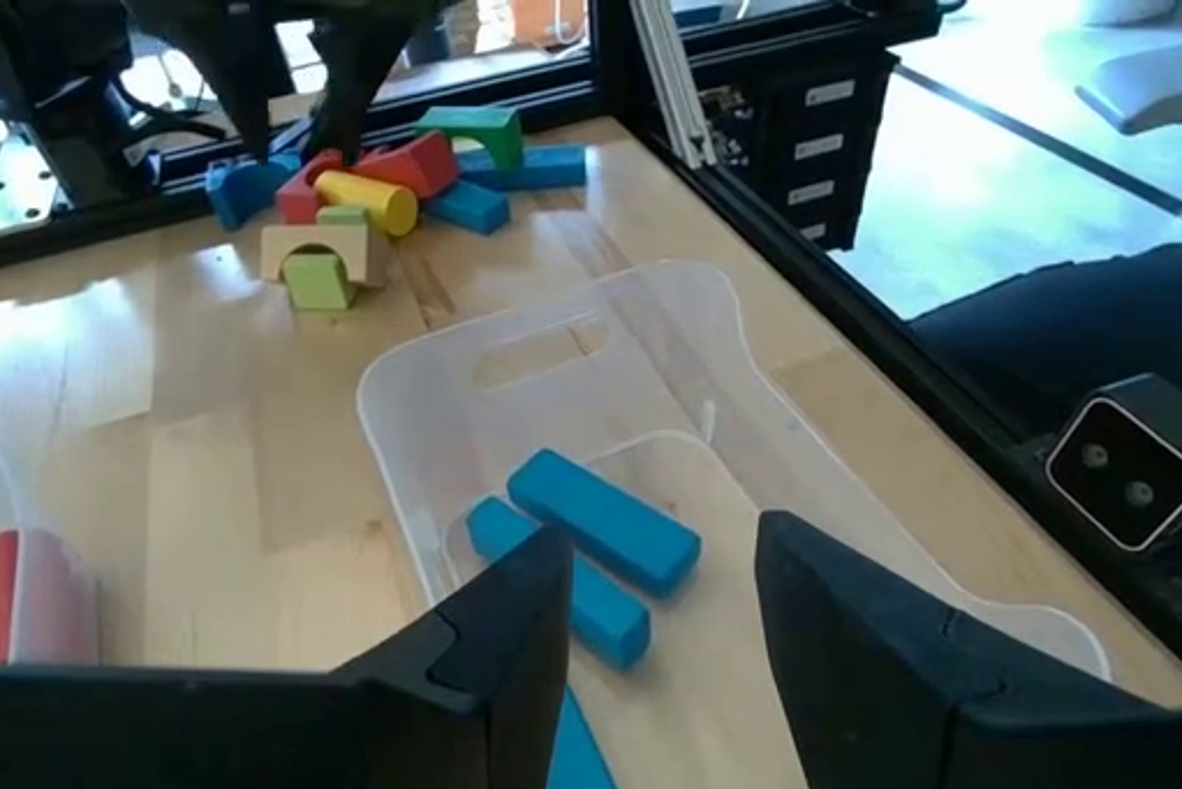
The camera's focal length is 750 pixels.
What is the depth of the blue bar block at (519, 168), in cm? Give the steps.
Physical size ~ 7.9 cm
Edges: (462, 172), (587, 164)
Size in the image = sqrt((587 - 462)**2 + (172 - 164)**2) = 125 px
Depth = focal length * physical size / size in the image = 750 * 7.9 / 125 = 47.4 cm
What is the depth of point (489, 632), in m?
0.07
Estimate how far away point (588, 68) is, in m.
0.56
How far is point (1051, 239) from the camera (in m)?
1.63
